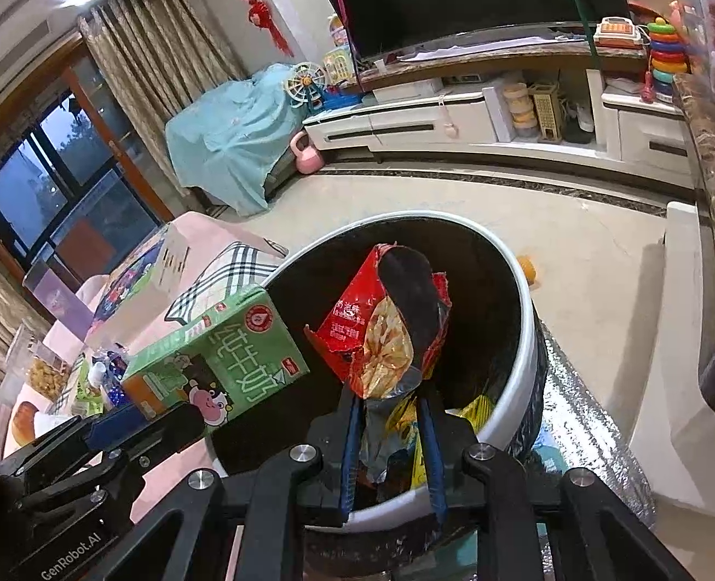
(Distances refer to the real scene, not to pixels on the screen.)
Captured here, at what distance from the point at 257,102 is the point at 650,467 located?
2245 millimetres

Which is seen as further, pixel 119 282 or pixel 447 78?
pixel 447 78

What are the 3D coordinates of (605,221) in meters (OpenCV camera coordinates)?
(0.691, -0.203, 0.747)

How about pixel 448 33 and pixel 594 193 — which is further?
pixel 448 33

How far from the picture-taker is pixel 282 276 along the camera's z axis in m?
0.253

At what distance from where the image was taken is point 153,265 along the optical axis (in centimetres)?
40.6

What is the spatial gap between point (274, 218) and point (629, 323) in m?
1.646

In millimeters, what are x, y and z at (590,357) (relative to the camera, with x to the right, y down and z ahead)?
(464, 131, 546)

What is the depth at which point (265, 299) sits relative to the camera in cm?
14.7

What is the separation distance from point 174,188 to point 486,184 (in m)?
2.411

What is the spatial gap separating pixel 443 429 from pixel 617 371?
0.636m

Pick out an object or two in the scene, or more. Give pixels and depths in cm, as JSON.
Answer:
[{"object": "red snack bag", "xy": [382, 330], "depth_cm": 10.8}]

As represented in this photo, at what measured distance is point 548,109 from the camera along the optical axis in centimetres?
85.7

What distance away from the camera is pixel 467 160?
1227 millimetres

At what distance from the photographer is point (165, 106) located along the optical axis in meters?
2.038

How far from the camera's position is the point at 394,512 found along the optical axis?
0.099m

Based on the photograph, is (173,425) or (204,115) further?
(204,115)

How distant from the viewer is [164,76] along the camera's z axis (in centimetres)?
194.0
